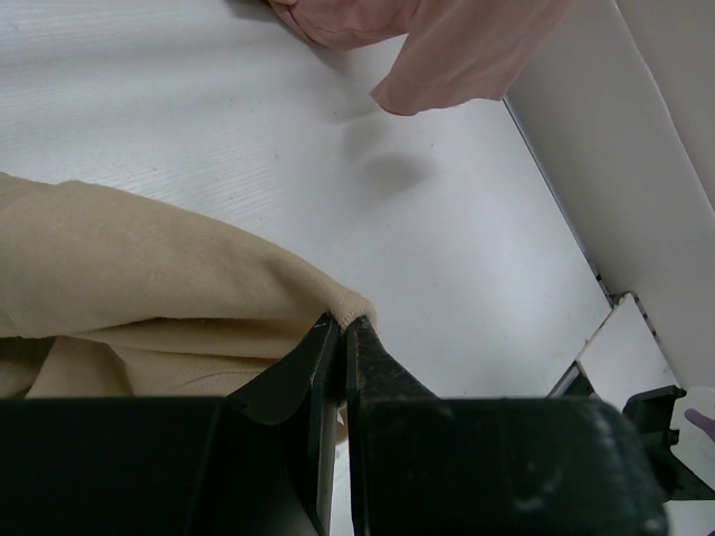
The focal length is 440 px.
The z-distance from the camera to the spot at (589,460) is 3 cm.
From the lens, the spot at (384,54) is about 48 cm away.
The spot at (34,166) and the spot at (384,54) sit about 36 cm from each other.
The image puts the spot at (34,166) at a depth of 27 cm.
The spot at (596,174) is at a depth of 60 cm.
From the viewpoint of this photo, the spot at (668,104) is 52 cm away.
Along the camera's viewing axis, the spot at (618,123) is 56 cm out.
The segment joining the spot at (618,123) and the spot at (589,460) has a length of 65 cm.
